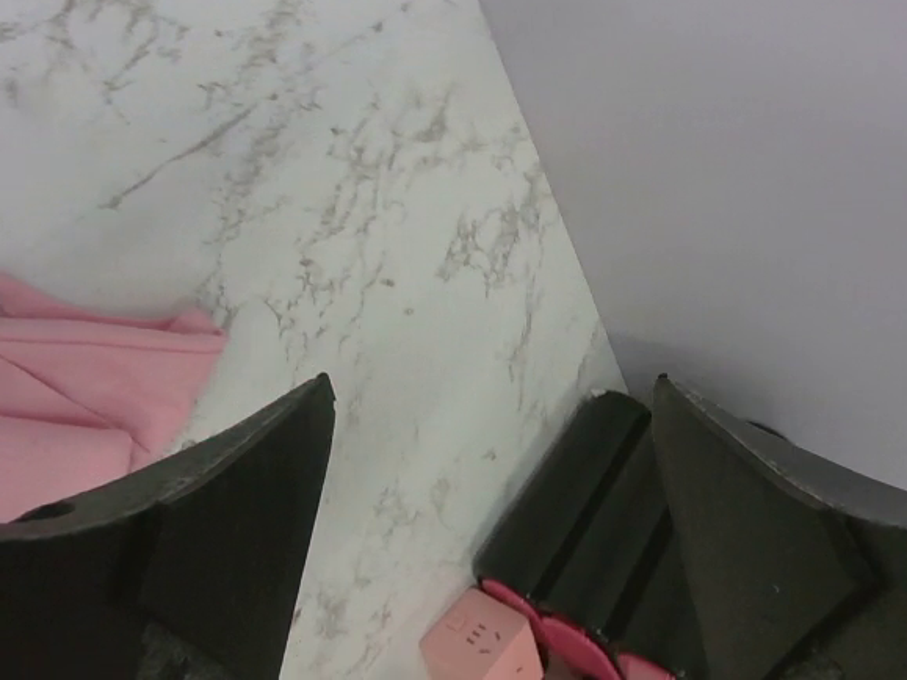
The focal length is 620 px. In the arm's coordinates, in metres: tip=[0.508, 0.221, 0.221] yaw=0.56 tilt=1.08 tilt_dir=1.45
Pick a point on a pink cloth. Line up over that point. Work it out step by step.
Pink cloth: at (99, 390)
Where the gripper would land: (159, 322)
Gap right in the image ≈ -0.028 m
Gap up in the image ≈ -0.025 m
Image right, in the arm's axes = (cos(yaw), sin(yaw)) = (cos(0.56), sin(0.56)) = (0.847, 0.531)
Image up, in the arm's axes = (-sin(yaw), cos(yaw)) = (-0.531, 0.847)
Move = gap right * image right + gap up * image up = -0.028 * (0.847, 0.531) + (-0.025) * (-0.531, 0.847) = (-0.010, -0.036) m
Target = tip + move = (0.508, 0.221) + (-0.010, -0.036) = (0.498, 0.185) m
Distance to move = sqrt((-0.010)^2 + (-0.036)^2) = 0.037 m
Lined up already (within 0.02 m)? 0.037 >= 0.02, so no
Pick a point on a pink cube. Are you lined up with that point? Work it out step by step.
Pink cube: at (481, 640)
Where the gripper would land: (159, 322)
Gap right in the image ≈ 0.183 m
Gap up in the image ≈ -0.241 m
Image right, in the arm's axes = (cos(yaw), sin(yaw)) = (cos(0.56), sin(0.56)) = (0.847, 0.531)
Image up, in the arm's axes = (-sin(yaw), cos(yaw)) = (-0.531, 0.847)
Move = gap right * image right + gap up * image up = 0.183 * (0.847, 0.531) + (-0.241) * (-0.531, 0.847) = (0.283, -0.107) m
Target = tip + move = (0.508, 0.221) + (0.283, -0.107) = (0.791, 0.114) m
Distance to move = sqrt(0.283^2 + (-0.107)^2) = 0.303 m
Lined up (within 0.02 m)? 0.303 >= 0.02, so no
